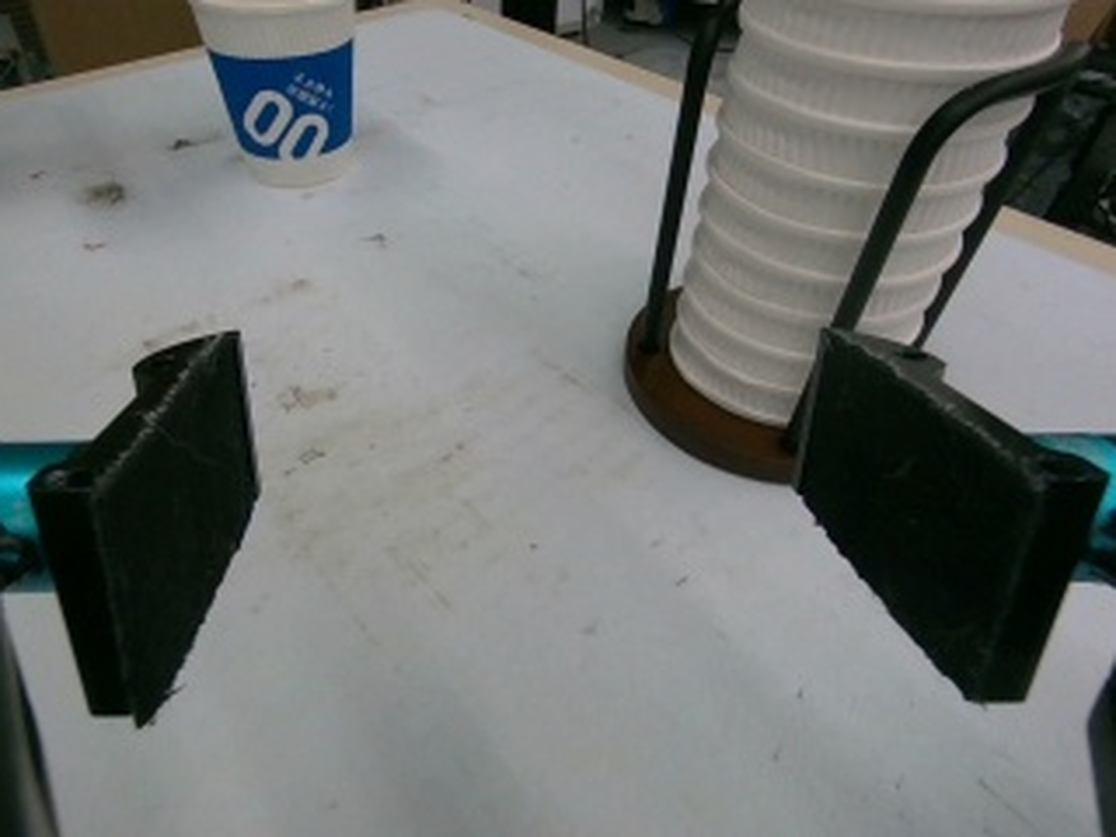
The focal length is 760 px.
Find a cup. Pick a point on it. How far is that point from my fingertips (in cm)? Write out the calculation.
Where the fingertips would meet: at (527, 461), depth ~ 11.2 cm
Cup: at (280, 43), depth ~ 35.2 cm
Ahead = object depth - fingertip depth = 35.2 - 11.2 = 24.0 cm
Right of the fingertips ~ -9.6 cm
Down from the fingertips ~ -18.1 cm
Total distance = sqrt(ahead**2 + right**2 + down**2) = sqrt(24.0**2 + (-9.6)**2 + (-18.1)**2) = 31.6 cm
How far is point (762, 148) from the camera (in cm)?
20.6
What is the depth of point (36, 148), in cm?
44.6
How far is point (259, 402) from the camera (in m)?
0.28
